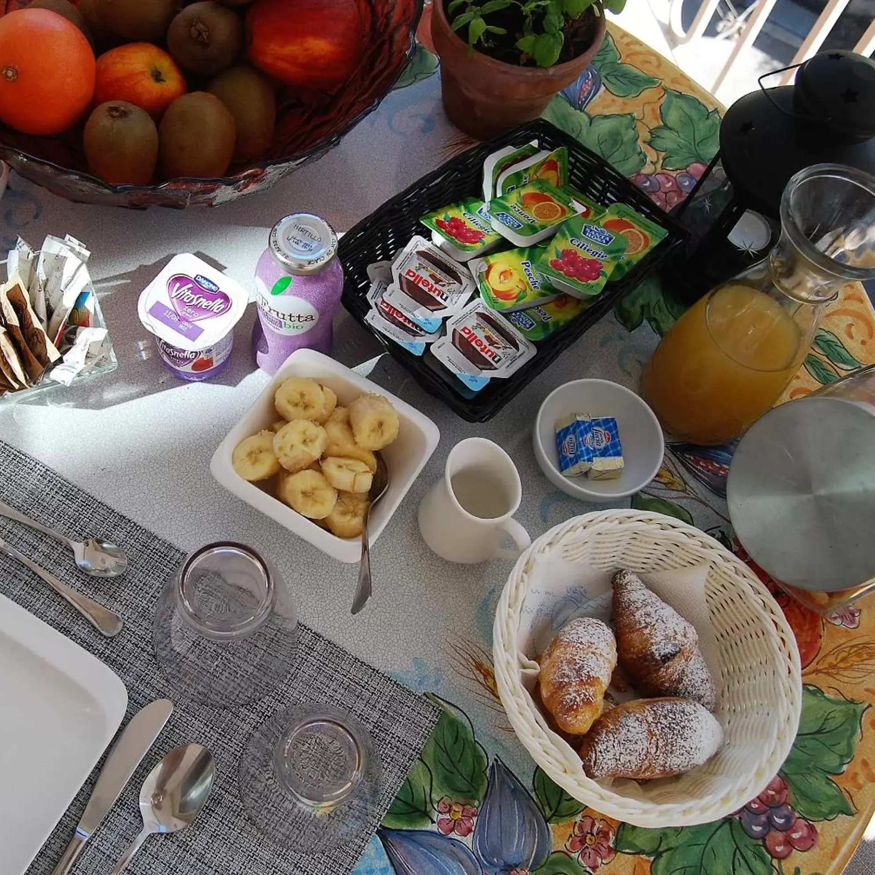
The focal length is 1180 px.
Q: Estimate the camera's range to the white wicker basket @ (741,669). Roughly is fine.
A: 720mm
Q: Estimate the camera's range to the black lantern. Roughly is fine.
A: 768mm
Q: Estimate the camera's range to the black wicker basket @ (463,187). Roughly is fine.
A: 862mm
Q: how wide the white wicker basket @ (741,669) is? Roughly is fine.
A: 198mm
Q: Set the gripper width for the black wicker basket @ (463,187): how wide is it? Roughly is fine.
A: 162mm
